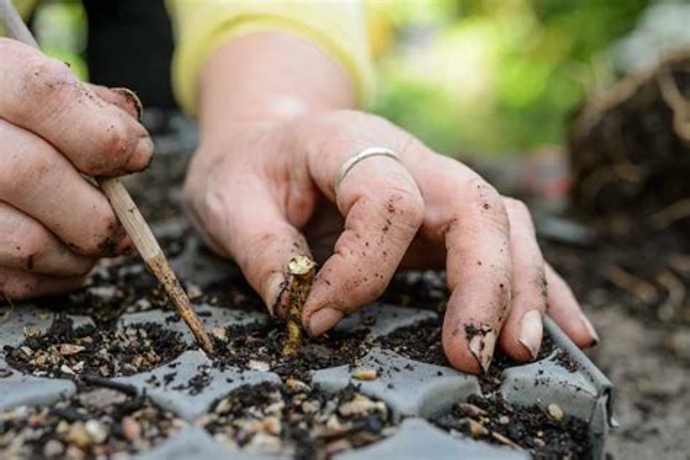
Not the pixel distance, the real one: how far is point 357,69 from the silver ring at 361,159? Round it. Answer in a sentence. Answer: The silver ring at 361,159 lies at a distance from point 357,69 of about 0.18 metres.
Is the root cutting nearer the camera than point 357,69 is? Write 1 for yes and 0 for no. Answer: 1
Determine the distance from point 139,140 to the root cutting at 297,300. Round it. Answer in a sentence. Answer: Going straight from point 139,140 to the root cutting at 297,300 covers 0.07 metres.
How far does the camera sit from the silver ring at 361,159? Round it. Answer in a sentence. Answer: The camera is separated from the silver ring at 361,159 by 0.45 metres.
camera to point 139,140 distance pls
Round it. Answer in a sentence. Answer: The camera is separated from point 139,140 by 0.43 metres.
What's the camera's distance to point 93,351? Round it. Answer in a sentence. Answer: The distance between the camera and point 93,351 comes out to 0.43 metres.
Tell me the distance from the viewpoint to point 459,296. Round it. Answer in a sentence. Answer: From where the picture was taken, point 459,296 is about 0.43 metres away.
